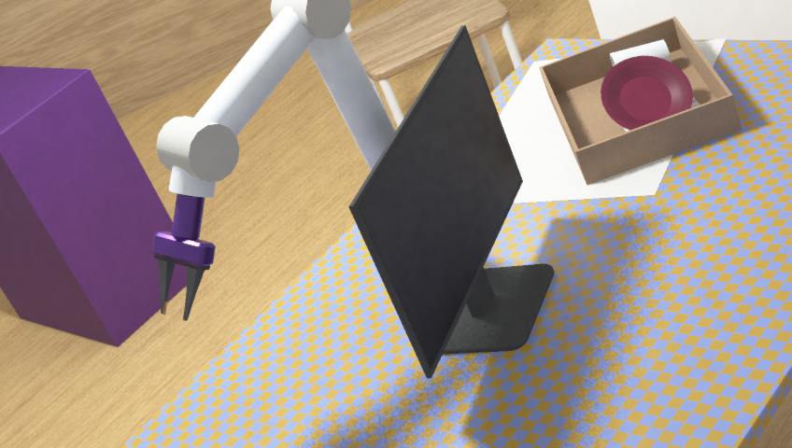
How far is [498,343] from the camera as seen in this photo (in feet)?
6.871

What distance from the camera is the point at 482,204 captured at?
217.2 cm

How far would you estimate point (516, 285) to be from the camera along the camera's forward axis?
2.210 metres

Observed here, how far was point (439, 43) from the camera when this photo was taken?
3635 mm

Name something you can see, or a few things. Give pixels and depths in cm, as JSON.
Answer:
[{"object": "monitor", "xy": [449, 218], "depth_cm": 205.8}]

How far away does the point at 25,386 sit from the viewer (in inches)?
150.64

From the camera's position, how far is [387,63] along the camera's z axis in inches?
143.84

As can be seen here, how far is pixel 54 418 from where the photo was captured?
11.885 feet

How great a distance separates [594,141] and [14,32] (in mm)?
3265

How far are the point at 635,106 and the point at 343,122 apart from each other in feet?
7.097

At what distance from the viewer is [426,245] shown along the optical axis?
77.92 inches

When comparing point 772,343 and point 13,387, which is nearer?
point 772,343

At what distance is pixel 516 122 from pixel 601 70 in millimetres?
213

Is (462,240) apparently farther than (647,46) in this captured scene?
No

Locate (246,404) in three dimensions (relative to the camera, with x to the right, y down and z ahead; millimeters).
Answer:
(-258, 311, 2225)

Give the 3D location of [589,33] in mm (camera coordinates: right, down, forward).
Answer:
(664, -655, 4428)

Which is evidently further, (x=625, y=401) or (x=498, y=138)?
(x=498, y=138)

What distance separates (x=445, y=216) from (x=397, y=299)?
215mm
